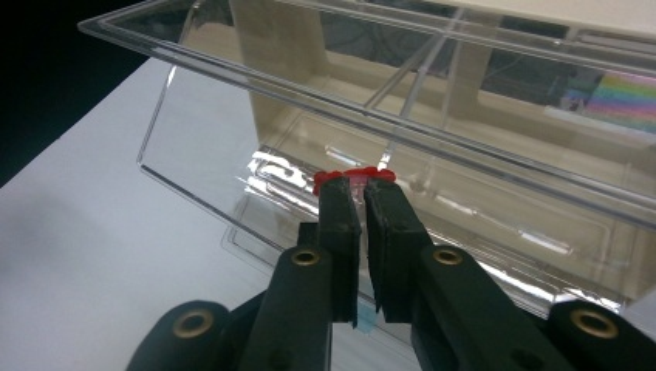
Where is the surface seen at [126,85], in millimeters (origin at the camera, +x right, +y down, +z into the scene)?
(-336, -166, 557)

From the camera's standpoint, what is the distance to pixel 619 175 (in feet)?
0.722

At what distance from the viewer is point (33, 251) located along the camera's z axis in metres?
0.411

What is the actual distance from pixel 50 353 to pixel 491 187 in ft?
1.463

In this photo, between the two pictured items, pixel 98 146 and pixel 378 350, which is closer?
pixel 378 350

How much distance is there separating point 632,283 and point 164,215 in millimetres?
432

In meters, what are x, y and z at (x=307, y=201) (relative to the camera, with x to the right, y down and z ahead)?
(-0.016, 0.013, 0.261)

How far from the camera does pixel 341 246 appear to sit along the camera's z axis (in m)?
0.076

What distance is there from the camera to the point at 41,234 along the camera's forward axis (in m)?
0.423

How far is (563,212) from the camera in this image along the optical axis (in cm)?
21.2

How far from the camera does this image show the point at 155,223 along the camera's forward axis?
16.01 inches

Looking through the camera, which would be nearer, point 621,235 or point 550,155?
point 621,235

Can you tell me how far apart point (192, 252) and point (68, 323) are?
145 millimetres

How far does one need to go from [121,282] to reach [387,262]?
0.394m

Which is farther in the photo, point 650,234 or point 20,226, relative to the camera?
point 20,226

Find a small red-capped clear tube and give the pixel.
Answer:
(353,176)

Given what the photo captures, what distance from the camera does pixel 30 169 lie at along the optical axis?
485mm

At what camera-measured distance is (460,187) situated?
0.233 m
